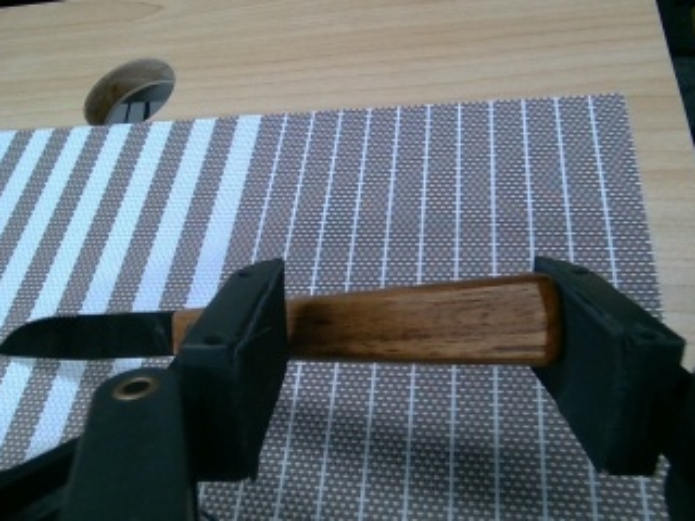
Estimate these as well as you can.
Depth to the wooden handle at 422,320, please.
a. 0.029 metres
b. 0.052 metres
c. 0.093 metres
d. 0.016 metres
c
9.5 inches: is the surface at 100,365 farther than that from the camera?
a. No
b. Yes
a
